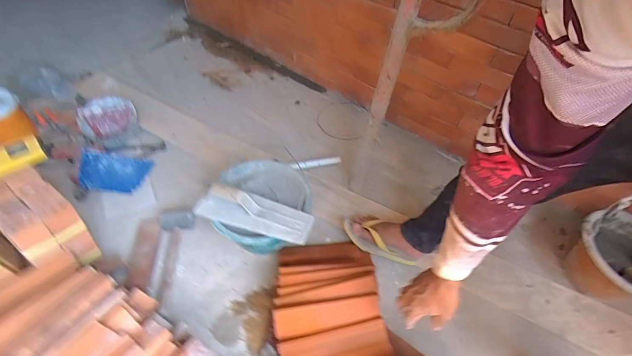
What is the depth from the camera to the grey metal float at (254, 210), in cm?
81.9
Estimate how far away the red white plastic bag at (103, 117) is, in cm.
119.7
